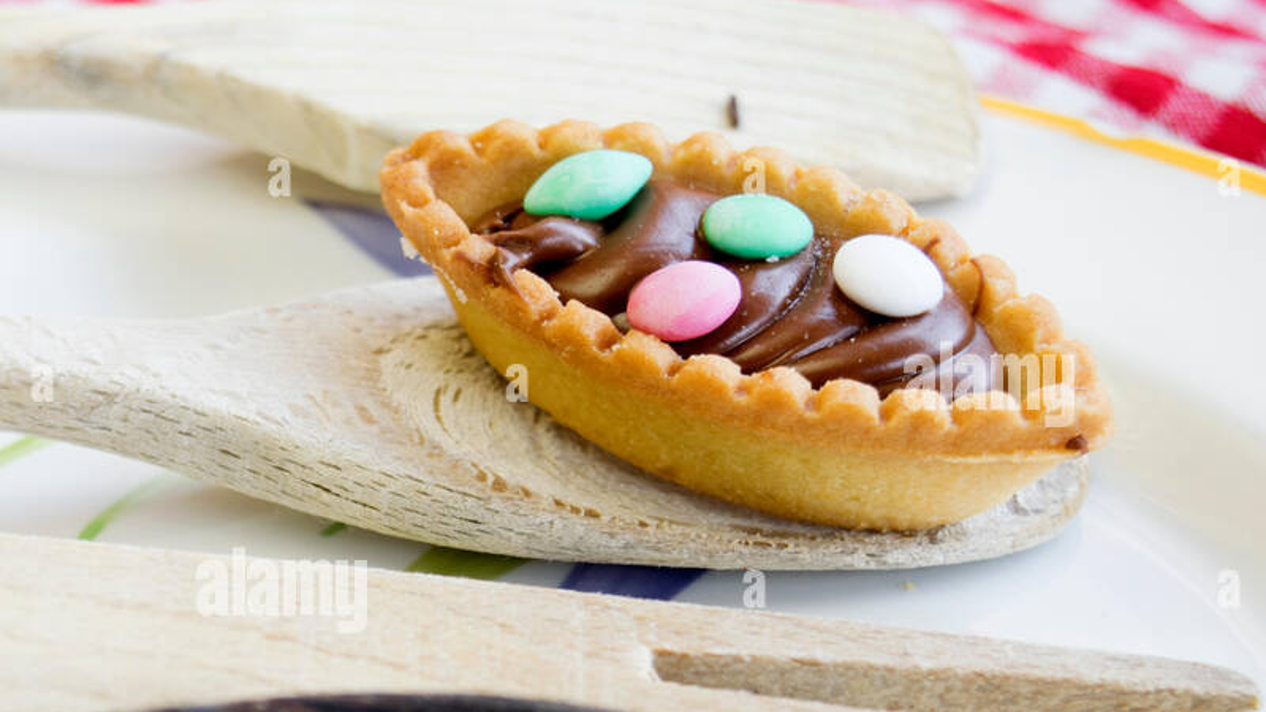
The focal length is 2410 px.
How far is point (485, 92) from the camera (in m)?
0.30
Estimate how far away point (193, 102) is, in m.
0.31
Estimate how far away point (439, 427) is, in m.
0.26
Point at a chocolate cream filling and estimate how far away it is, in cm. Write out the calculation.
Pixel: (766, 299)
Edges: (486, 222), (993, 371)
Size in pixels = √((993 - 486)² + (371 - 222)²) = 528 px
True size ≈ 5.5 cm
Distance from the camera = focal length · true size / size in pixels = 2410 · 5.5 / 528 = 25.1 cm
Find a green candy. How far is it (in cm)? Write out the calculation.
Pixel: (589, 184)
Edges: (526, 201), (652, 166)
Size in pixels = √((652 - 526)² + (201 - 166)²) = 131 px
True size ≈ 1.4 cm
Distance from the camera = focal length · true size / size in pixels = 2410 · 1.4 / 131 = 25.8 cm
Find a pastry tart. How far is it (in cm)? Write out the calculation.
Pixel: (747, 320)
Edges: (383, 184), (1099, 443)
Size in pixels = √((1099 - 383)² + (443 - 184)²) = 761 px
True size ≈ 7.9 cm
Distance from the camera = focal length · true size / size in pixels = 2410 · 7.9 / 761 = 25.0 cm
